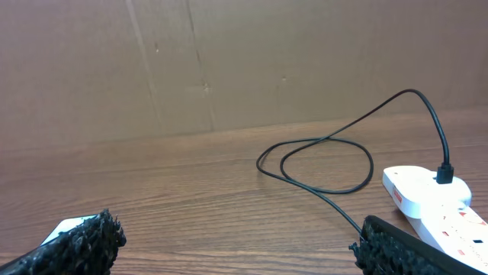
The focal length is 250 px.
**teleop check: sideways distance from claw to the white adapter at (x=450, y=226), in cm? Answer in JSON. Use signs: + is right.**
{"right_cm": 21.7}

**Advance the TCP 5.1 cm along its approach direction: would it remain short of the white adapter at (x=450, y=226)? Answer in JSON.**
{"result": true}

